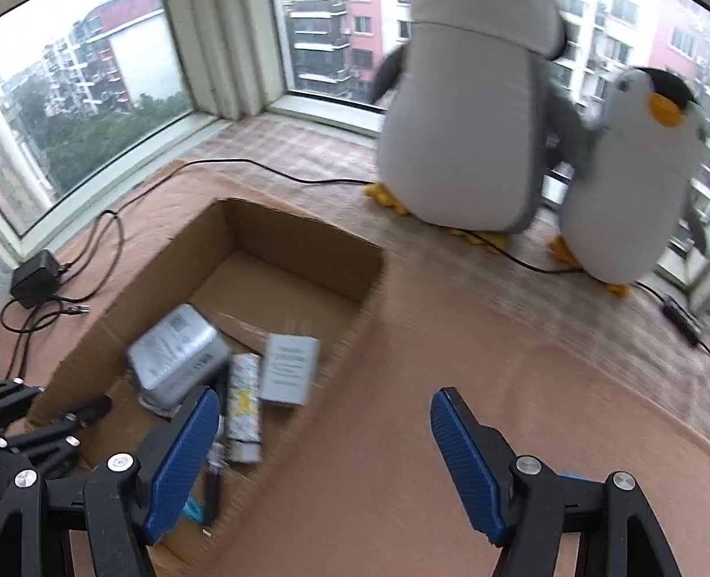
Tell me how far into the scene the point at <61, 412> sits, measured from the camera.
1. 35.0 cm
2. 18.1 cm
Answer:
2
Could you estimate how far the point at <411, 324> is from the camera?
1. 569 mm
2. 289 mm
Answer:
2
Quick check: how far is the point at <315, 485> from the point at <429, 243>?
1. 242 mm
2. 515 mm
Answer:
1
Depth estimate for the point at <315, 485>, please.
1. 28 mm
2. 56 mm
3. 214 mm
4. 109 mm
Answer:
3
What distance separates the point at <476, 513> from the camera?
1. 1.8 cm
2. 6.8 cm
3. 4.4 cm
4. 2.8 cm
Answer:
2
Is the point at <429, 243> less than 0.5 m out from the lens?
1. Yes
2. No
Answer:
1
